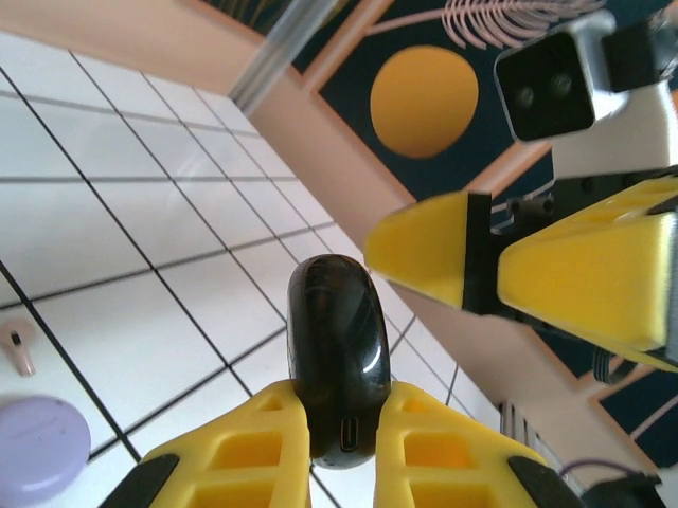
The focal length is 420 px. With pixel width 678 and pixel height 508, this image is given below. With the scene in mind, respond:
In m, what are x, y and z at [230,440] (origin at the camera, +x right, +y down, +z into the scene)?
(-0.018, 0.031, 0.071)

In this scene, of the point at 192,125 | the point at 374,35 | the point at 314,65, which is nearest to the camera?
the point at 192,125

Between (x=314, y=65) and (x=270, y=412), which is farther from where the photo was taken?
(x=314, y=65)

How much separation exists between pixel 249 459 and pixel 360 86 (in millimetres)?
734

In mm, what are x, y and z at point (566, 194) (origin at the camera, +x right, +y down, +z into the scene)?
(99, -27, 180)

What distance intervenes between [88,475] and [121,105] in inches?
15.81

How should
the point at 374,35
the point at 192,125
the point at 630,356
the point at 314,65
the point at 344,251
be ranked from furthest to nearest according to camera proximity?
the point at 314,65, the point at 374,35, the point at 344,251, the point at 192,125, the point at 630,356

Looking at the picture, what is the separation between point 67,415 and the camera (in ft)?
0.679

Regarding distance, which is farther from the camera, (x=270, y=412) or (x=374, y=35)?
(x=374, y=35)

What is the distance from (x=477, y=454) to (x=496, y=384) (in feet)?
2.363

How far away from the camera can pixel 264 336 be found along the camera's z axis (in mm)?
383

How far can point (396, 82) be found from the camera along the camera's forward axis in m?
0.702

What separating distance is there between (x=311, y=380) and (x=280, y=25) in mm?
780

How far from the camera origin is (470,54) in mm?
652

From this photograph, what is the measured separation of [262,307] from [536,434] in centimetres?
54.9

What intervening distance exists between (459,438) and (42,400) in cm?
21.7

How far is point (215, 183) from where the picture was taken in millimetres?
506

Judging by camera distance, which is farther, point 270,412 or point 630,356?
point 630,356

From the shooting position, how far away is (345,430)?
8.2 cm

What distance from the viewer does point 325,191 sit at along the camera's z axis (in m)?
0.775

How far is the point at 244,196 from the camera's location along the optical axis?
1.750 feet

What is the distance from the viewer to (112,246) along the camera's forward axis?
1.073 feet

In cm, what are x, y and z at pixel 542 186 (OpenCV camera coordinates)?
(31.8, -10.8, 64.3)
